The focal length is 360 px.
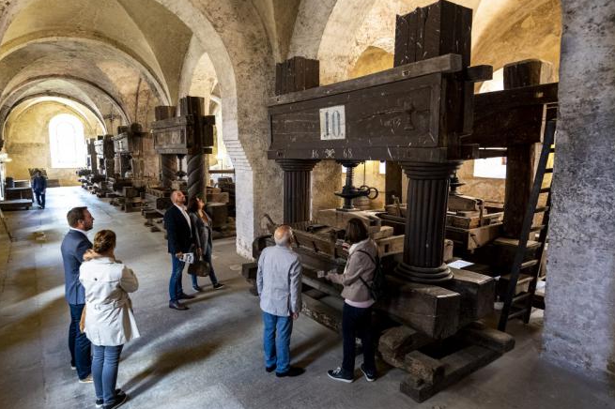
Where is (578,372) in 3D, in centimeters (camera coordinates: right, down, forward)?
(256, 160, 379)

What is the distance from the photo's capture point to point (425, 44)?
3.15 meters

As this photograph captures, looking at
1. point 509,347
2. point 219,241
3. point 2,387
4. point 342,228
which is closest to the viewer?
point 2,387

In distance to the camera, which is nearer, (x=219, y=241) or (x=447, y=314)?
(x=447, y=314)

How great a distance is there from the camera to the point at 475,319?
3.70m

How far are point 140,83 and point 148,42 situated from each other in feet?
15.6

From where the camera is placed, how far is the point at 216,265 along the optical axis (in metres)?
6.85

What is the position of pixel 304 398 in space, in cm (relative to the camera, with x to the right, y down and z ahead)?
(-4, 166, 318)

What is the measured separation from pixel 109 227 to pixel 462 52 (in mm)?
9882

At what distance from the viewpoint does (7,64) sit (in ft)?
39.4

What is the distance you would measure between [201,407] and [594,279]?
146 inches

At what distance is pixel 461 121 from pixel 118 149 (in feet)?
50.1

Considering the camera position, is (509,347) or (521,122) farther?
(521,122)

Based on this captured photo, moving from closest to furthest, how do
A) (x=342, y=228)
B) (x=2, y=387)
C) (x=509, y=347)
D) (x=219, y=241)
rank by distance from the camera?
(x=2, y=387) < (x=509, y=347) < (x=342, y=228) < (x=219, y=241)

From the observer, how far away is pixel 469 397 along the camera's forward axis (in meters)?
3.33

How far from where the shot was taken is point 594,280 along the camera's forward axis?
143 inches

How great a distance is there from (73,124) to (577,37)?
34.2 metres

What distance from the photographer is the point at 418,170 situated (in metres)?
3.52

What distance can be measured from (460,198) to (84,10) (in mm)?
10245

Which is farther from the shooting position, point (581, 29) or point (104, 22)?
point (104, 22)

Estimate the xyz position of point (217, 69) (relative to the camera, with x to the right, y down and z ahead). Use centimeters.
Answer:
(-183, -271, 697)

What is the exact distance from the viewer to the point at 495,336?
3.93 metres

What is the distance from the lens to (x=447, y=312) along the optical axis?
3.40 metres
